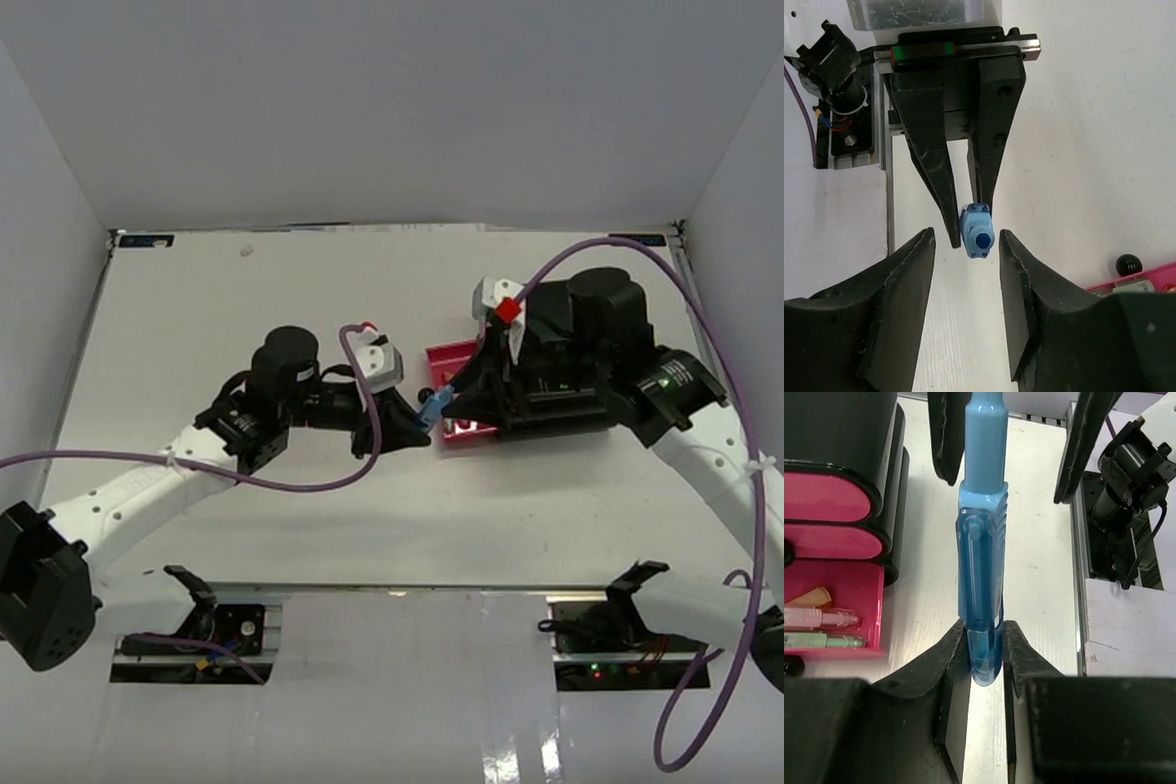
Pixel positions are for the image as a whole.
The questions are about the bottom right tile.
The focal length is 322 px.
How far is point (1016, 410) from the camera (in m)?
0.617
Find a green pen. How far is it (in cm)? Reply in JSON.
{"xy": [814, 640], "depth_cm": 32.0}
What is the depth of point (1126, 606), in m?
0.430
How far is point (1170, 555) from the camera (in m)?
0.489
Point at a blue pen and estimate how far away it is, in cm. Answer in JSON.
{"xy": [982, 555], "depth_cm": 9.0}
